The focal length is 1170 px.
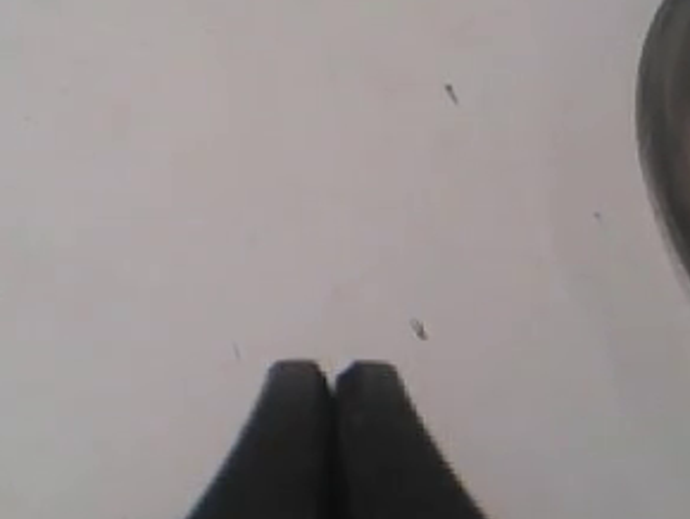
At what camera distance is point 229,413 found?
245 millimetres

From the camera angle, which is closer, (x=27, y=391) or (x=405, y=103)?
(x=27, y=391)

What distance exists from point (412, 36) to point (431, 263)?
0.249 feet

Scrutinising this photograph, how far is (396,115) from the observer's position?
29.8cm

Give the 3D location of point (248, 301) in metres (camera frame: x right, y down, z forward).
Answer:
(-0.021, 0.009, 0.261)

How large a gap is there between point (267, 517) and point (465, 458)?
0.159 meters

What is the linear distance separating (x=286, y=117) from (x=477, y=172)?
1.97 inches

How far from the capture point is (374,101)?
30.0cm

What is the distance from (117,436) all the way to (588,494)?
0.310 feet

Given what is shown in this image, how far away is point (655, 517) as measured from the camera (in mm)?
239

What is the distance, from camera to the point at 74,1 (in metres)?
0.316

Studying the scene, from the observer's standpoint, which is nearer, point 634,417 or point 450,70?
point 634,417

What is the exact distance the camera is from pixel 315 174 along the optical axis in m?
0.284

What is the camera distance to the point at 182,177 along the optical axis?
28.1 cm

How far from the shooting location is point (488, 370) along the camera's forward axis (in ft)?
0.837

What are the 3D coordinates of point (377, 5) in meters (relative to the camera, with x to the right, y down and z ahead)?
(0.009, -0.071, 0.322)

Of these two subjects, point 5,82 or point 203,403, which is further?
point 5,82

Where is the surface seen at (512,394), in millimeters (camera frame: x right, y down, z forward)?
(35, 28, 252)

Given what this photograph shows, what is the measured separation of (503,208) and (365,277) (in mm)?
40

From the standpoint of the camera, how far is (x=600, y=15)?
326mm

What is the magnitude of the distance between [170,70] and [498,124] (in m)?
0.087
